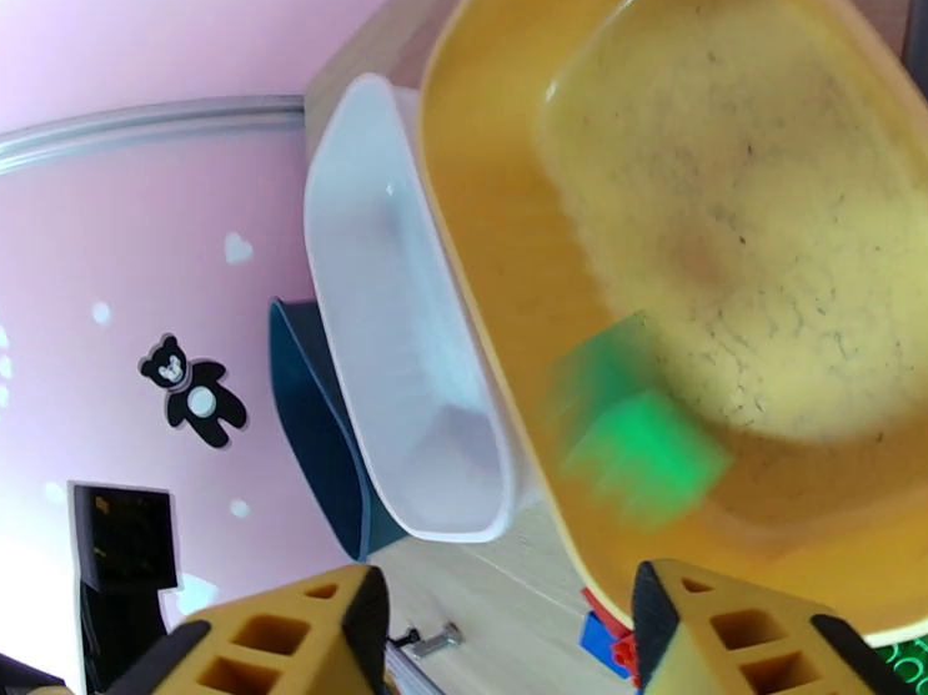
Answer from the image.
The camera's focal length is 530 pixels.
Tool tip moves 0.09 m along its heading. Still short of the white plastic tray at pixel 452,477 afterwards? Yes.
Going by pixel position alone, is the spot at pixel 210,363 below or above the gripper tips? Above.
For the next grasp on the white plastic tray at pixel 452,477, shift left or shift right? Left.
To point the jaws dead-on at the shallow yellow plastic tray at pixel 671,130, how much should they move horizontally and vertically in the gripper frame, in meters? 0.062 m to the right; 0.068 m up.
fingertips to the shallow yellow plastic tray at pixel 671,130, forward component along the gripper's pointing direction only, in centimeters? 14.2 cm.
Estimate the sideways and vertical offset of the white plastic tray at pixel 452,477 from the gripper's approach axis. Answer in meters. 0.035 m to the left; 0.153 m down.
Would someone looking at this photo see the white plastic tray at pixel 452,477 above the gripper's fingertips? Yes.
